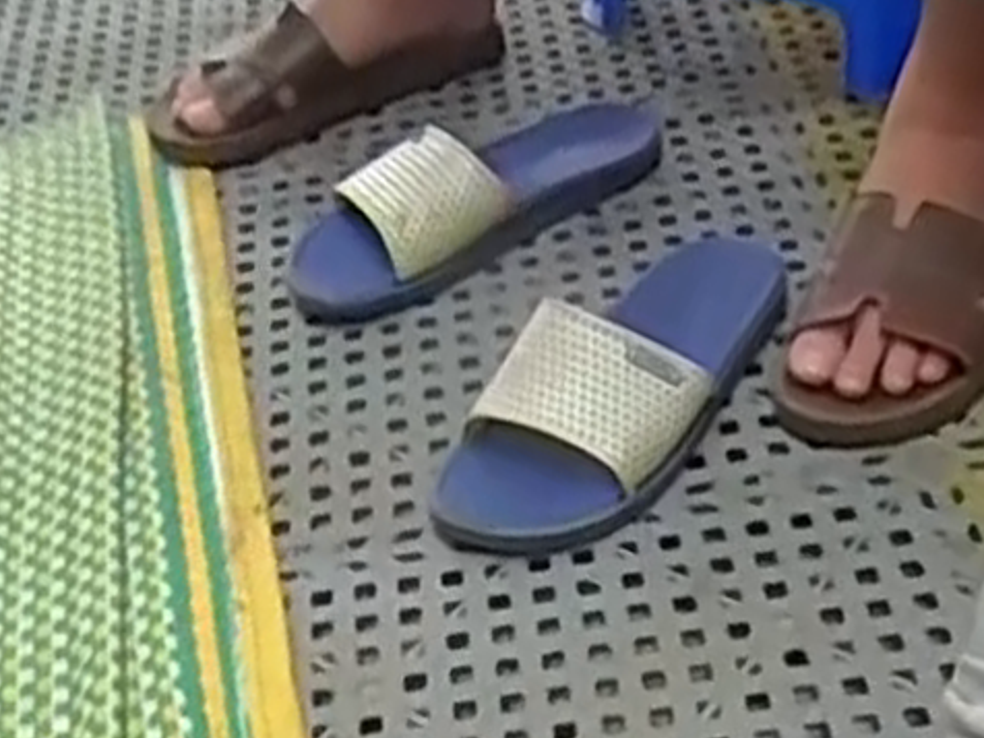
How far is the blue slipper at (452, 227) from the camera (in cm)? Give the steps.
Opposite edges: (294, 304), (645, 107)
Real size parallel to the image plane: about 25.4 cm
Size in the image = sqrt((645 - 294)^2 + (304 - 107)^2) = 403 px
Focal length: about 1580 px
Depth = focal length * real size / size in the image = 1580 * 25.4 / 403 = 99.6 cm
